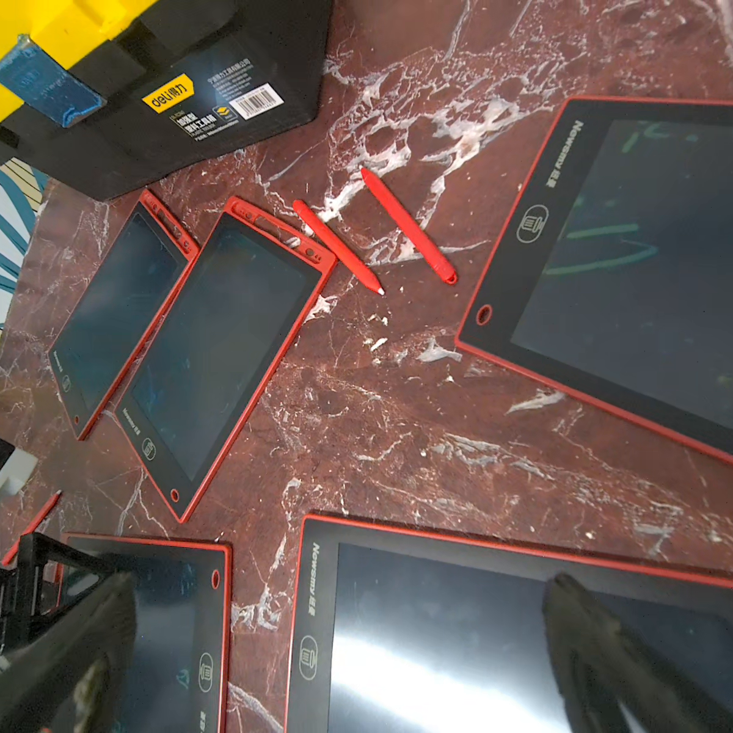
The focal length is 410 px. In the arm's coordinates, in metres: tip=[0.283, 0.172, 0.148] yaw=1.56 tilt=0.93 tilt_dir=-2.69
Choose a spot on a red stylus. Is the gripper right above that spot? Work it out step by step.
Red stylus: pixel (389, 202)
Spot straight below the gripper: (477, 554)
Gap right in the picture ≈ -0.035 m
Gap up in the picture ≈ 0.203 m
Picture right, in the arm's axes = (cos(yaw), sin(yaw)) = (cos(1.56), sin(1.56)) = (0.011, 1.000)
Picture up, in the arm's axes = (-sin(yaw), cos(yaw)) = (-1.000, 0.011)
Move = gap right × picture right + gap up × picture up = -0.035 × (0.011, 1.000) + 0.203 × (-1.000, 0.011) = (-0.203, -0.033) m
Goal = tip + move = (0.283, 0.172) + (-0.203, -0.033) = (0.080, 0.139) m
Length of the move = √((-0.203)² + (-0.033)²) = 0.206 m
Lined up (within 0.02 m)? 0.206 ≥ 0.02, so no
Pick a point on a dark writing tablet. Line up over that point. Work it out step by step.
Dark writing tablet: pixel (132, 288)
Spot straight below the gripper: (477, 554)
Gap right in the picture ≈ -0.321 m
Gap up in the picture ≈ 0.219 m
Picture right, in the arm's axes = (cos(yaw), sin(yaw)) = (cos(1.56), sin(1.56)) = (0.011, 1.000)
Picture up, in the arm's axes = (-sin(yaw), cos(yaw)) = (-1.000, 0.011)
Move = gap right × picture right + gap up × picture up = -0.321 × (0.011, 1.000) + 0.219 × (-1.000, 0.011) = (-0.223, -0.319) m
Goal = tip + move = (0.283, 0.172) + (-0.223, -0.319) = (0.060, -0.147) m
Length of the move = √((-0.223)² + (-0.319)²) = 0.389 m
Lined up before moving (within 0.02 m)? 0.389 ≥ 0.02, so no
